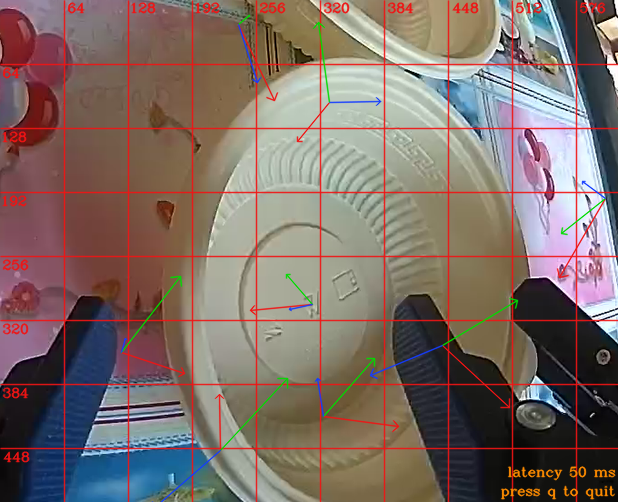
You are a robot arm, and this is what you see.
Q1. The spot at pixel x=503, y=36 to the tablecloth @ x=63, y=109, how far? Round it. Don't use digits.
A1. Twenty-eight centimetres.

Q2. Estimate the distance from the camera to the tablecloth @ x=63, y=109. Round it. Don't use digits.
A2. Fifteen centimetres.

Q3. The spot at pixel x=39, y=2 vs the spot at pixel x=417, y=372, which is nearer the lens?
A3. The spot at pixel x=417, y=372.

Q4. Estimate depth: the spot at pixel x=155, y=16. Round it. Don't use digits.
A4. Eighteen centimetres.

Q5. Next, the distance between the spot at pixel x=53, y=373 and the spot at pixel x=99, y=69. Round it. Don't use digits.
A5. Eleven centimetres.

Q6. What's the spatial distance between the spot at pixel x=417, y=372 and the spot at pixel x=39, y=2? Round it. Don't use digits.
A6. Fifteen centimetres.

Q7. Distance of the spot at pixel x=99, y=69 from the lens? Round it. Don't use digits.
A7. Sixteen centimetres.

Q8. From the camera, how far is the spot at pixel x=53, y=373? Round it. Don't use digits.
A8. Nine centimetres.

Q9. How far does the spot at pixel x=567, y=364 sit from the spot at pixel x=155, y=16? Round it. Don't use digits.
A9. Nineteen centimetres.

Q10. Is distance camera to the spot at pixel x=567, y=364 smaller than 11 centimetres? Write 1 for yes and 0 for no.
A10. 0

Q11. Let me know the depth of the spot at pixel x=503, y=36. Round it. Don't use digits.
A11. Thirty-three centimetres.

